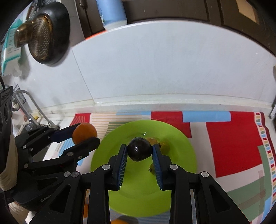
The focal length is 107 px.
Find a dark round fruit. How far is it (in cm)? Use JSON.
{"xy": [139, 149], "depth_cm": 11.2}
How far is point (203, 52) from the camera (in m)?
0.167
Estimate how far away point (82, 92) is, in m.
0.308
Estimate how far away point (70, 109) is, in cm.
36.3
